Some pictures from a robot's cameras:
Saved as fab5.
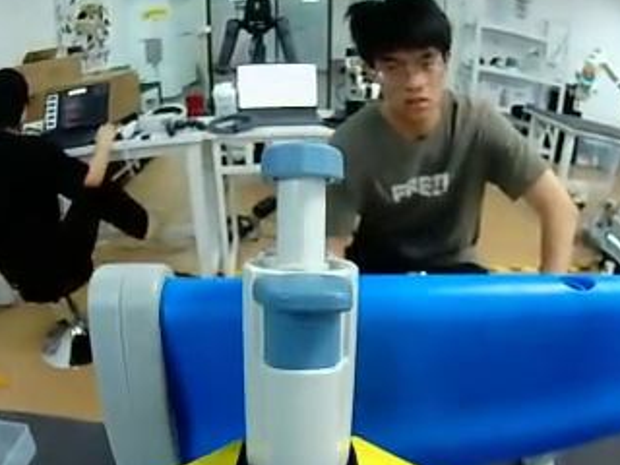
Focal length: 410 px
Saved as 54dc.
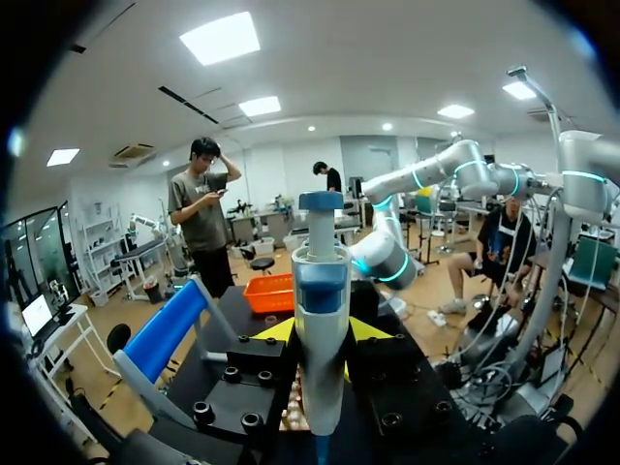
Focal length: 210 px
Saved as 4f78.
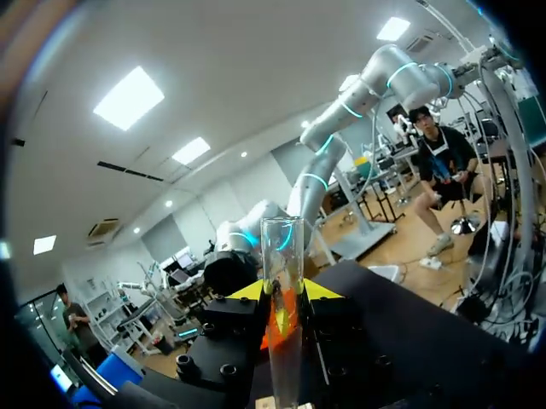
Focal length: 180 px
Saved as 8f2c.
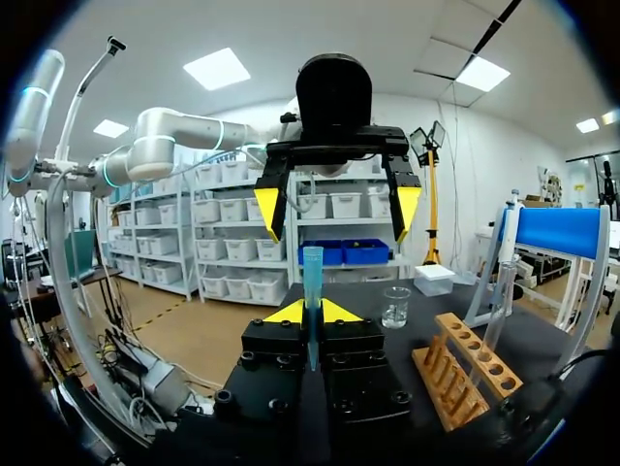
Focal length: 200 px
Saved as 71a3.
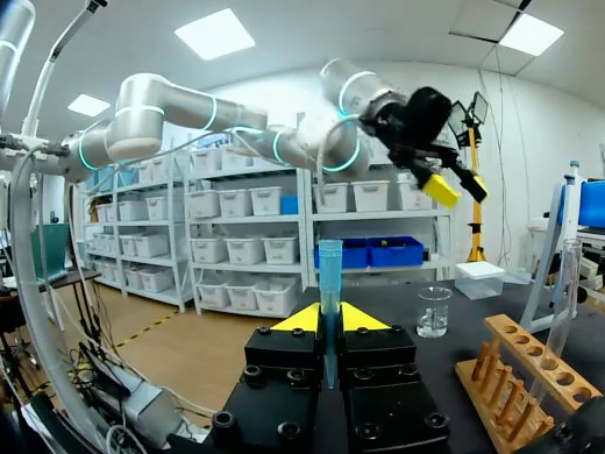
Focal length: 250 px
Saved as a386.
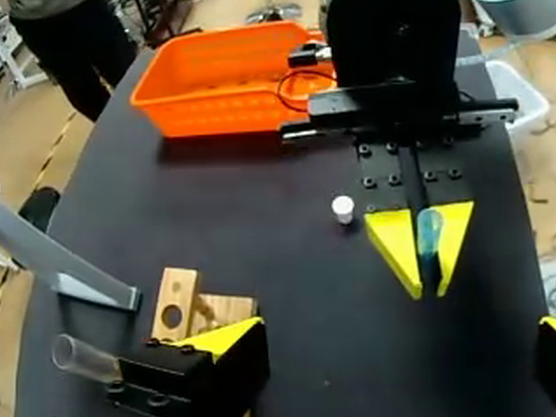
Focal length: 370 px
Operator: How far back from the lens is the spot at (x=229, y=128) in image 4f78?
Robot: 286.8 cm.
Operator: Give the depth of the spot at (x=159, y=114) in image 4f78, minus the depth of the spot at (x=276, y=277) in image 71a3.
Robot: -85.7 cm.
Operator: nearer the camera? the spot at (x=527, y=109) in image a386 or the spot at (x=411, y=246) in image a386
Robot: The spot at (x=411, y=246) in image a386.
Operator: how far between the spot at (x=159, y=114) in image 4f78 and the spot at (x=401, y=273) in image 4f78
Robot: 296.7 cm.
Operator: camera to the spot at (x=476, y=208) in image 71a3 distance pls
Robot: 154.8 cm.
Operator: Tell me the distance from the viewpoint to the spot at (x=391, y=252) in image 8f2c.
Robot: 192.4 cm.
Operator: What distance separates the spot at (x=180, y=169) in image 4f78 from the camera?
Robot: 307.4 cm.
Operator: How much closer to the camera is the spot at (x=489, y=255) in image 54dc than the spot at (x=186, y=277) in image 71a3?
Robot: 113.5 cm.
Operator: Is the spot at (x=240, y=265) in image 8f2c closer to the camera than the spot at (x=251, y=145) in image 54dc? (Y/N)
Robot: Y.
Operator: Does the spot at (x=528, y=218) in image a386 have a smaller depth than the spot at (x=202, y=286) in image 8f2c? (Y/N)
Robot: Y.
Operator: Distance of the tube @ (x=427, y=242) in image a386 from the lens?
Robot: 15.2 cm.
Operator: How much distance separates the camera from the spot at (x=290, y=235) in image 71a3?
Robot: 245.8 cm.
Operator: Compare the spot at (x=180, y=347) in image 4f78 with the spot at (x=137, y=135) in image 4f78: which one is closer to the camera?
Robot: The spot at (x=137, y=135) in image 4f78.
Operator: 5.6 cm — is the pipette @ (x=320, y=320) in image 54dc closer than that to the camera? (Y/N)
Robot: N.
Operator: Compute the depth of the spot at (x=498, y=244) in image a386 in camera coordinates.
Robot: 34.8 cm.
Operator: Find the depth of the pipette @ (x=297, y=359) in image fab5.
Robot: 7.9 cm.
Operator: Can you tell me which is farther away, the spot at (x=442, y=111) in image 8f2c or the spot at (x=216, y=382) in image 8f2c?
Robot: The spot at (x=442, y=111) in image 8f2c.
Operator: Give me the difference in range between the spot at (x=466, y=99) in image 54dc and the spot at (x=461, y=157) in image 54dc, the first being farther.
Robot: 170.9 cm.
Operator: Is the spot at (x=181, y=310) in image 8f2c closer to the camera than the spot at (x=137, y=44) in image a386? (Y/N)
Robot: Y.
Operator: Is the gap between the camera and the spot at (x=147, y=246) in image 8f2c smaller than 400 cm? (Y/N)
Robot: Y.
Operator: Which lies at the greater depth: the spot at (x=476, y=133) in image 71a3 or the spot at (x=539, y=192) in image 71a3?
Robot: The spot at (x=539, y=192) in image 71a3.
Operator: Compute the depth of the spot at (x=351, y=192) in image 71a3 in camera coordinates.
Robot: 192.8 cm.
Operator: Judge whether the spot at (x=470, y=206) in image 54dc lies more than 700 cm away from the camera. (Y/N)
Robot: N.
